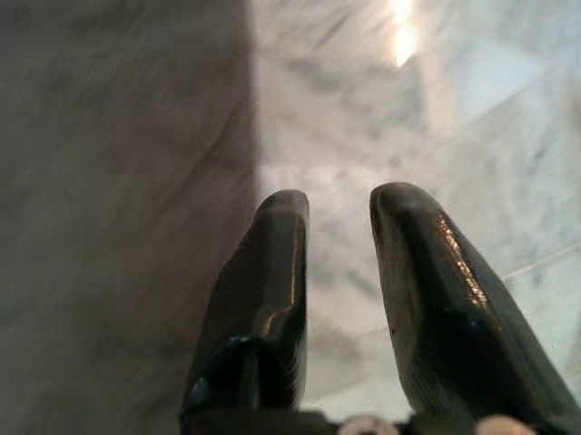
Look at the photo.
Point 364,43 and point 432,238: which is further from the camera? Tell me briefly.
Point 364,43, I'd say.
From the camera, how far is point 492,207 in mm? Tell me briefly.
846 mm.
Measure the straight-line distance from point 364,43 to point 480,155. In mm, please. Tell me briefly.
Just about 379 mm.
